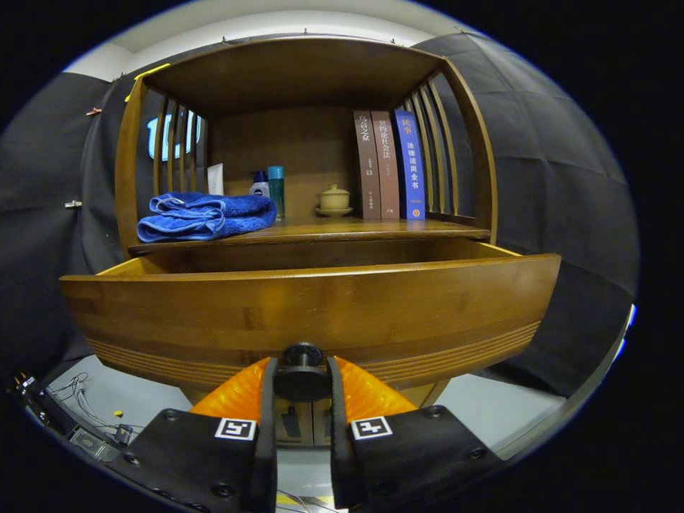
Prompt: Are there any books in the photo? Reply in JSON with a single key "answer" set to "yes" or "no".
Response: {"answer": "yes"}

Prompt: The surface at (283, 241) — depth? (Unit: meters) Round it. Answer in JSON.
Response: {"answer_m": 0.27}

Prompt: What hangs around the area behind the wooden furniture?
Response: Dark black curtains or sheets hang around the area.

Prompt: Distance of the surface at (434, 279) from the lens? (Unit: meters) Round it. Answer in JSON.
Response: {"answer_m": 0.15}

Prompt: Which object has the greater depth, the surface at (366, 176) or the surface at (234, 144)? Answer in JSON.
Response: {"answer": "surface at (234, 144)"}

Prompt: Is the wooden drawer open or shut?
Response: The drawer is pulled open.

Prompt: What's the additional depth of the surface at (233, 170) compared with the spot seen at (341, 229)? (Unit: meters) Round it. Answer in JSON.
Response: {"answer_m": 0.25}

